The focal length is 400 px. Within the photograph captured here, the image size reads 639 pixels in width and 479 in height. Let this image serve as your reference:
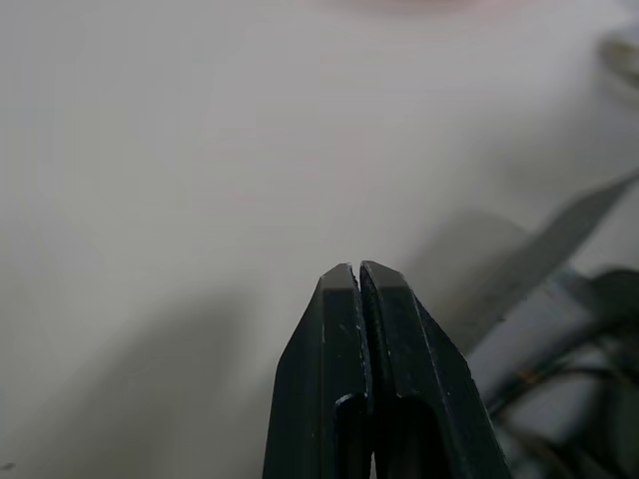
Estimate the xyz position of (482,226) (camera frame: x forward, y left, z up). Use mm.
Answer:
(166, -69, 7)

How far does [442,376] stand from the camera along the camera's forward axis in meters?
0.062

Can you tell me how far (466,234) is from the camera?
0.536 feet

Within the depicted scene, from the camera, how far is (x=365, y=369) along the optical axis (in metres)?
0.062

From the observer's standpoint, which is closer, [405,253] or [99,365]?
[99,365]

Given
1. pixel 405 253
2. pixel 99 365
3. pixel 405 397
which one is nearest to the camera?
pixel 405 397

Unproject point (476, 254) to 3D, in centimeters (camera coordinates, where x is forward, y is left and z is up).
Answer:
(15.9, -6.3, -0.5)

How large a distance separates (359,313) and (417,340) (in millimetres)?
12

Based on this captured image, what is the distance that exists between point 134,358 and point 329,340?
0.266 ft

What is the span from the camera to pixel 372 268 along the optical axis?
8.4 cm

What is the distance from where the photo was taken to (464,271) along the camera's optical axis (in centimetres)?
15.5

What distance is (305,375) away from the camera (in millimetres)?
62

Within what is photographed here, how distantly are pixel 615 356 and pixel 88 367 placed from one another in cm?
18.7

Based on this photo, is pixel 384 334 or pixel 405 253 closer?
pixel 384 334

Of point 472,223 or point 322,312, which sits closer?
point 322,312

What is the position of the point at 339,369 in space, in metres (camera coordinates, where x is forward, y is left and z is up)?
(0.061, -0.003, -0.020)

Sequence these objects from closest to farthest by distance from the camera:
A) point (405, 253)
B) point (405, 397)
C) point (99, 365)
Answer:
point (405, 397) < point (99, 365) < point (405, 253)

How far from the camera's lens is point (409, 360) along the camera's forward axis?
62mm

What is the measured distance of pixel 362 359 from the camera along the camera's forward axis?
63mm

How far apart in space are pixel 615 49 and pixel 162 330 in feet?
0.996

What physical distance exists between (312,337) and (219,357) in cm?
6.7

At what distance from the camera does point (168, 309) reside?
129 millimetres
